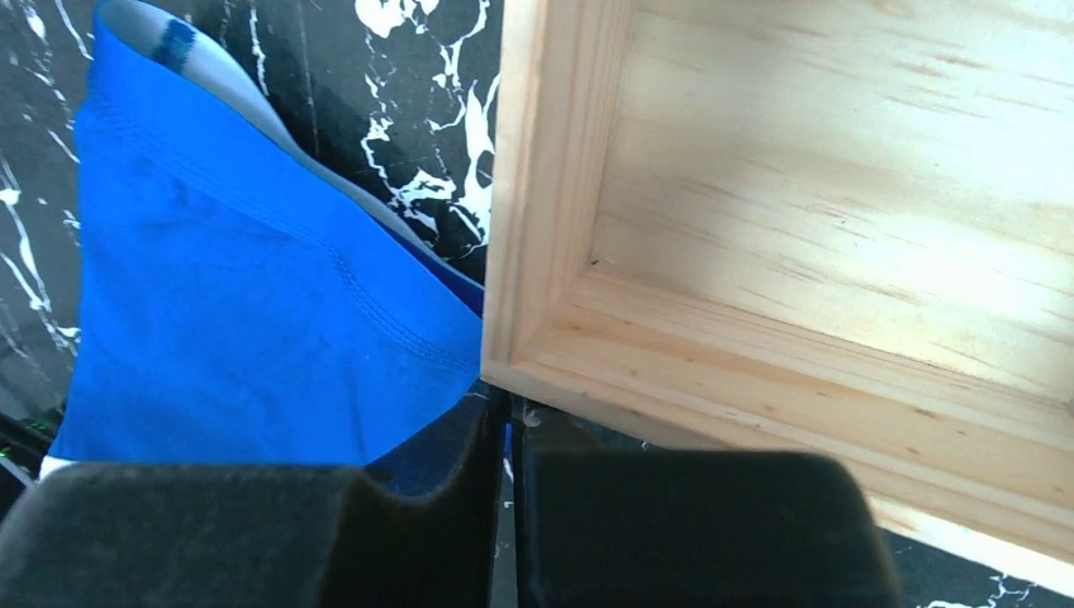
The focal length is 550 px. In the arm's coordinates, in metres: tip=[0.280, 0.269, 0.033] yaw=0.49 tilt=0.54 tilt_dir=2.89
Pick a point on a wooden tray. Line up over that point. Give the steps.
Wooden tray: at (780, 253)
Spot straight below the gripper: (523, 355)
Offset right in the picture ≈ 0.060 m
Offset up in the picture ≈ 0.040 m
Picture right, in the arm's axes = (cos(yaw), sin(yaw)) = (cos(0.49), sin(0.49)) = (0.882, 0.471)
Picture up, in the arm's axes = (-sin(yaw), cos(yaw)) = (-0.471, 0.882)
Move = offset right × picture right + offset up × picture up = 0.060 × (0.882, 0.471) + 0.040 × (-0.471, 0.882) = (0.034, 0.064) m
Goal = tip + move = (0.280, 0.269) + (0.034, 0.064) = (0.314, 0.333) m
Distance to move = √(0.034² + 0.064²) = 0.072 m
Lined up already (within 0.02 m)? 0.072 ≥ 0.02, so no
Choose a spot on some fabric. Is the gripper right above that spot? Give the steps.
Fabric: at (281, 326)
Spot straight below the gripper: (523, 355)
Offset right in the picture ≈ -0.092 m
Offset up in the picture ≈ -0.011 m, ignoring height (the point only appears above the landing spot because of the viewpoint)
Picture right, in the arm's axes = (cos(yaw), sin(yaw)) = (cos(0.49), sin(0.49)) = (0.882, 0.471)
Picture up, in the arm's axes = (-sin(yaw), cos(yaw)) = (-0.471, 0.882)
Move = offset right × picture right + offset up × picture up = -0.092 × (0.882, 0.471) + (-0.011) × (-0.471, 0.882) = (-0.076, -0.053) m
Goal = tip + move = (0.280, 0.269) + (-0.076, -0.053) = (0.204, 0.216) m
Distance to move = √((-0.076)² + (-0.053)²) = 0.093 m
Lined up (within 0.02 m)? 0.093 ≥ 0.02, so no
